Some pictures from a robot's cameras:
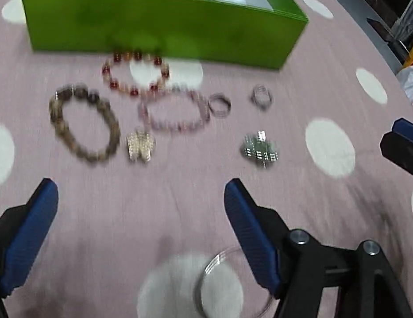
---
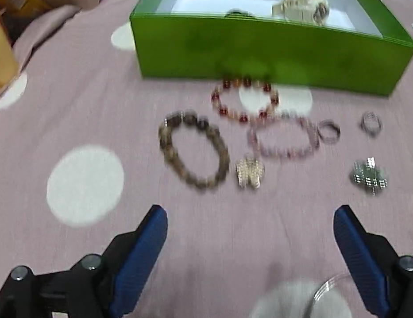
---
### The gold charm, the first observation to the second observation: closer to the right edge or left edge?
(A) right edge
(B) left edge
(A) right edge

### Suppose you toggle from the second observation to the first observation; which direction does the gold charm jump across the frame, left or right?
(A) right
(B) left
(B) left

